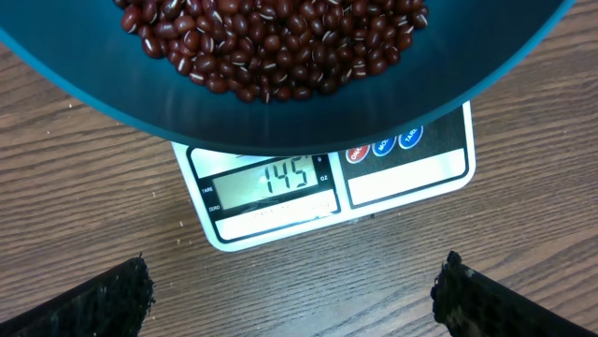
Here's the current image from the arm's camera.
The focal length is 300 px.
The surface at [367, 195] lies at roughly 6.5 in from the camera.
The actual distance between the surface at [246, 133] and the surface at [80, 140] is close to 5.3 in.
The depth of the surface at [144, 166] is 6.7 in.
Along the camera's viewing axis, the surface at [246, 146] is 2.9 in out.
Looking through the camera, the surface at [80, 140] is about 6.6 in away.
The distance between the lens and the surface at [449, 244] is 7.4 in.
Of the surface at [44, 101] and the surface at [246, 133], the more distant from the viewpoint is the surface at [44, 101].
